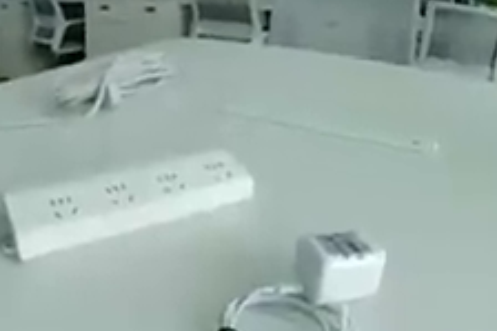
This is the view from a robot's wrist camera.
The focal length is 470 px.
Question: What is the depth value of the charger? Reply in plain English.
Answer: The camera is 26.2 centimetres from the charger.

Question: I'd like the distance from the camera to the power strip. Reply in plain English.
Answer: Estimated at 35.4 centimetres.

Question: the power strip, width
Reply in plain English.
Answer: My estimate is 5.0 centimetres.

Question: How far off is the charger at x=340, y=265 from the power strip at x=127, y=203? Reply in plain English.
Answer: Around 16.9 centimetres.

